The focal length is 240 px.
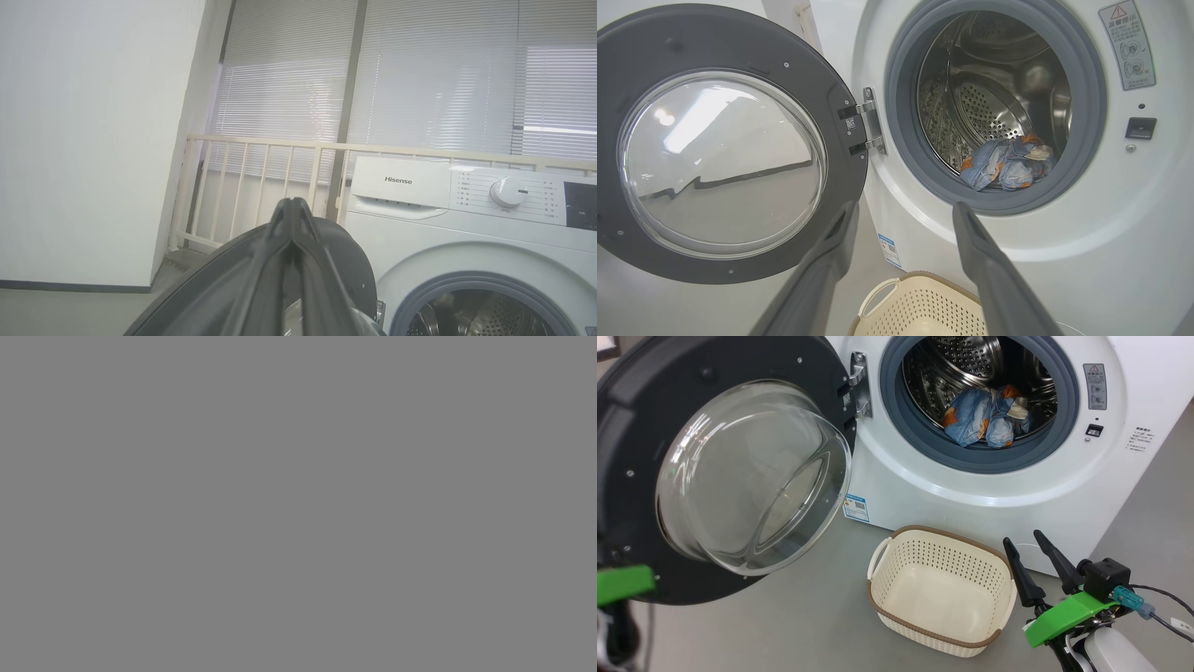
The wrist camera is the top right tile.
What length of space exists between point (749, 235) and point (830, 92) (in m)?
0.30

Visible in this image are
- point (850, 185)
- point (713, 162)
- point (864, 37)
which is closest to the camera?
point (713, 162)

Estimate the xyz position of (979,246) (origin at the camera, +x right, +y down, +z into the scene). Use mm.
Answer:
(28, 26, 77)

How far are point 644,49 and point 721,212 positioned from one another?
9.67 inches

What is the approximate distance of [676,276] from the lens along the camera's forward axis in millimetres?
382

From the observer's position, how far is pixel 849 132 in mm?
466

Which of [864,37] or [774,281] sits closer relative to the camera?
[864,37]

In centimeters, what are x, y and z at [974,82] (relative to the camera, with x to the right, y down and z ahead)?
(22.7, -24.5, 70.1)

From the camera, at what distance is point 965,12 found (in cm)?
30.7

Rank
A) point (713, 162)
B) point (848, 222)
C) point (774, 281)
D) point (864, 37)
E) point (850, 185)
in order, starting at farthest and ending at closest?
point (774, 281), point (850, 185), point (864, 37), point (713, 162), point (848, 222)

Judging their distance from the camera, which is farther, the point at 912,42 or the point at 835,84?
the point at 835,84

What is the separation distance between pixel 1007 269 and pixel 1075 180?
0.986 feet

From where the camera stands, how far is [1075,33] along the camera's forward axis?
238mm

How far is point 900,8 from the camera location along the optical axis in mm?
364

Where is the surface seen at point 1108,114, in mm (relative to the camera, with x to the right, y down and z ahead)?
(226, -57, 246)

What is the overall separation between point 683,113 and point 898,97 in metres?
0.33

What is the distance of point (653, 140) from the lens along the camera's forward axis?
32.1 cm

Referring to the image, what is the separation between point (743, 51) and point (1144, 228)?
0.56 m

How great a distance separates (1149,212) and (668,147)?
1.993 ft

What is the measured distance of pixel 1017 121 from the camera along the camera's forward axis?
650 millimetres

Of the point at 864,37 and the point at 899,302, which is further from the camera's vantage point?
the point at 899,302

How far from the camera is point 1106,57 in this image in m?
0.23

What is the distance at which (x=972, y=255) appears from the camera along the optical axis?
79 millimetres
